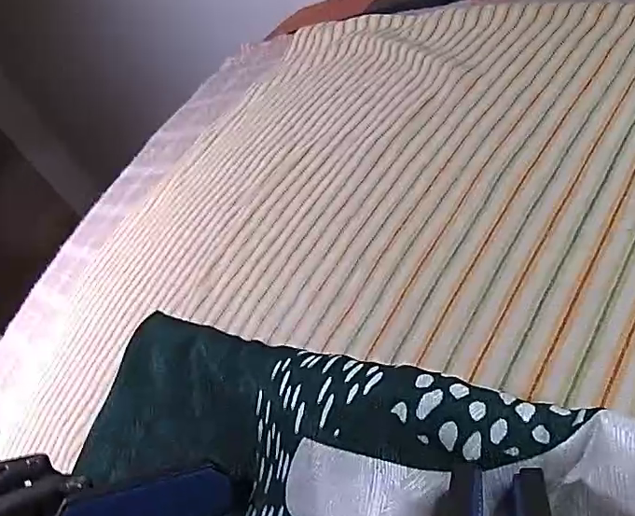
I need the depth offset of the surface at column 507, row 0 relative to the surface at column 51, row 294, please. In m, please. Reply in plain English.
My estimate is -0.092 metres.

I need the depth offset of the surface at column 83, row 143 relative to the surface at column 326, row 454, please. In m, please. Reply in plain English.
My estimate is 1.265 metres.

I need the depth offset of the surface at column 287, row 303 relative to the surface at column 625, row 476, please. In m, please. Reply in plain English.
My estimate is 0.125 metres.

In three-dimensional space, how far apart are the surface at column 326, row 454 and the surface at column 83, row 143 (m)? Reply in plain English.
roughly 1.457 metres

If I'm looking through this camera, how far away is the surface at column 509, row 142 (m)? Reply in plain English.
Roughly 0.206 metres.

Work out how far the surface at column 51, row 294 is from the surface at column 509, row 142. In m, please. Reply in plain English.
Close to 0.339 metres.

